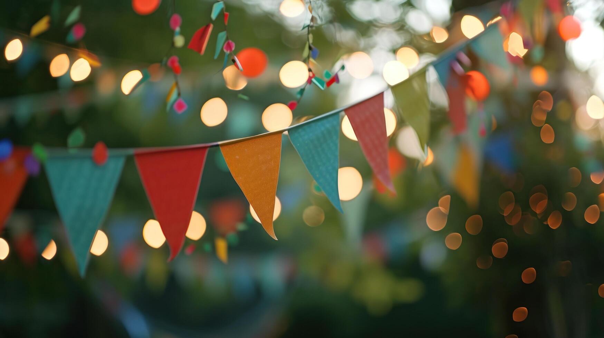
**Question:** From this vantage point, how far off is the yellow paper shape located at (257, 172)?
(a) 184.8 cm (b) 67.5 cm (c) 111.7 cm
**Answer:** c

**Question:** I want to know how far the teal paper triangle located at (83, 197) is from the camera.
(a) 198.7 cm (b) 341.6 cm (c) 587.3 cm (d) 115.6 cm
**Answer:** d

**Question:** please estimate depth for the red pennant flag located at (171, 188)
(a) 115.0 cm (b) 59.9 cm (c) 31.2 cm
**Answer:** a

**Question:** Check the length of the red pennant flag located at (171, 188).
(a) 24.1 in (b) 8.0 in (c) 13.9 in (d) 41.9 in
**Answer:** b

